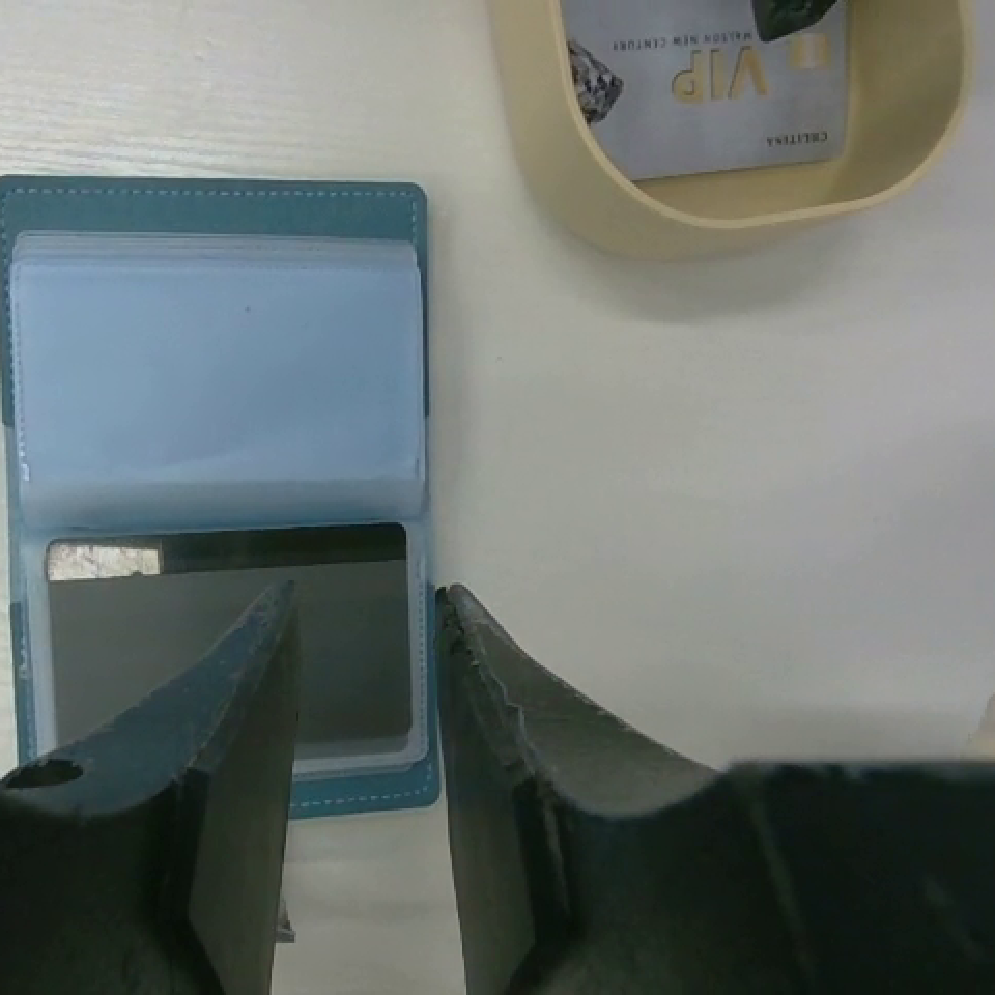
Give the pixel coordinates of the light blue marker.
There isn't a light blue marker in this view.
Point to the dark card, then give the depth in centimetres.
x=330, y=571, 21.8 cm
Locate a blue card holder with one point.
x=206, y=197
